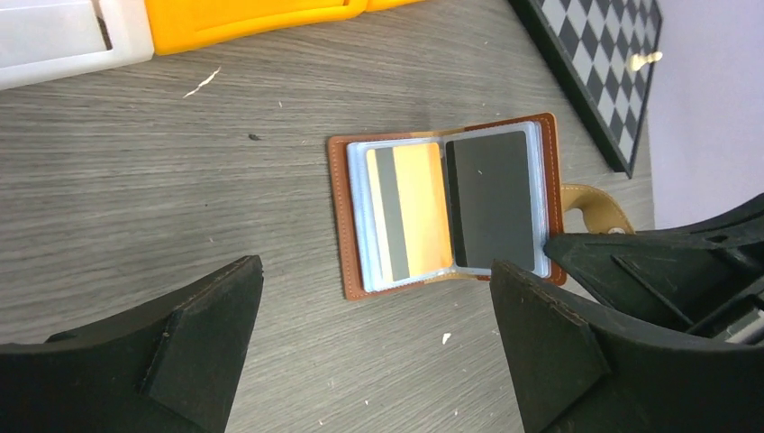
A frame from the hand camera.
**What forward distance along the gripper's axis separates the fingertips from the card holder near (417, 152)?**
4.5 in

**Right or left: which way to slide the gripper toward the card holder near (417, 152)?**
right

